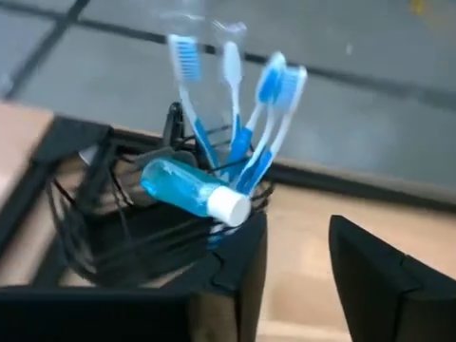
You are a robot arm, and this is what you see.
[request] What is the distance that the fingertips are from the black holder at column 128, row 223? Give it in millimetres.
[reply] 240
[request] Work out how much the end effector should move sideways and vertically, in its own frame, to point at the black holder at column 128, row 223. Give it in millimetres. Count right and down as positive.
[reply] -147, 92
